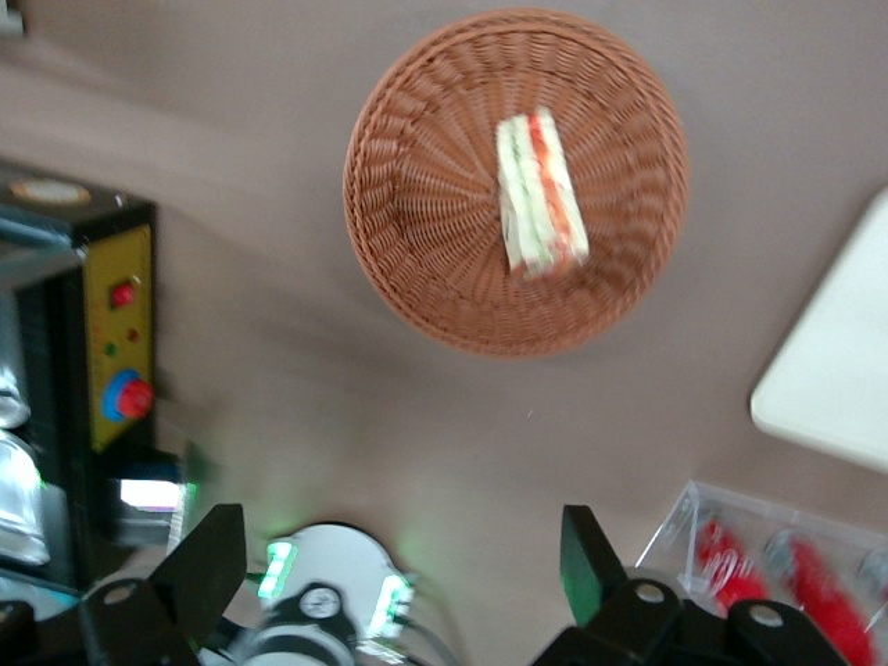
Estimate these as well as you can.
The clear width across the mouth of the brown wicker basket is 0.273 m.
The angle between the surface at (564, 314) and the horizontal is 53°.
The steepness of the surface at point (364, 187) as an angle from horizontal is 63°.
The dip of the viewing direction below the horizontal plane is 65°.
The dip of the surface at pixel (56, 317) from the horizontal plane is 47°.
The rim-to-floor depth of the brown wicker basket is 0.046 m.
